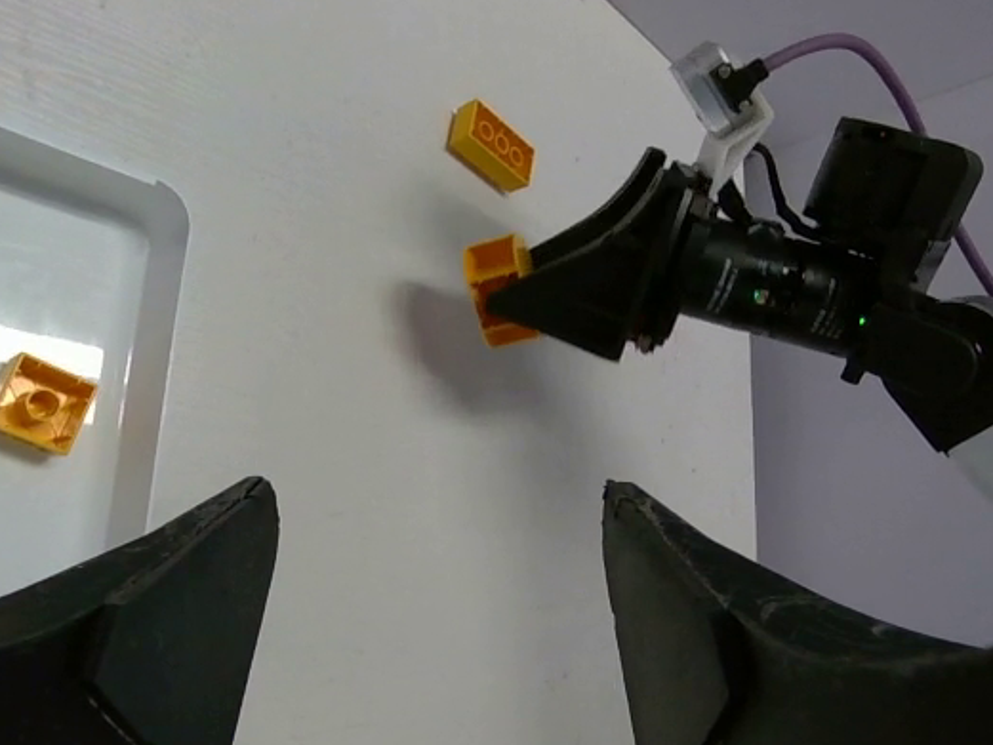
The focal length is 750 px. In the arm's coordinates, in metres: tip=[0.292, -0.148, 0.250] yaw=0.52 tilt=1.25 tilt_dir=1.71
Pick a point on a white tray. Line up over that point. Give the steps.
White tray: at (10, 244)
Spot straight below the gripper: (33, 528)
Gap right in the picture ≈ -0.022 m
Gap up in the picture ≈ 0.118 m
Picture right, in the arm's axes = (cos(yaw), sin(yaw)) = (cos(0.52), sin(0.52)) = (0.868, 0.497)
Picture up, in the arm's axes = (-sin(yaw), cos(yaw)) = (-0.497, 0.868)
Move = gap right × picture right + gap up × picture up = -0.022 × (0.868, 0.497) + 0.118 × (-0.497, 0.868) = (-0.078, 0.091) m
Goal = tip + move = (0.292, -0.148) + (-0.078, 0.091) = (0.214, -0.057) m
Length of the move = √((-0.078)² + 0.091²) = 0.120 m
Lined up before the move (within 0.02 m)? 0.120 ≥ 0.02, so no
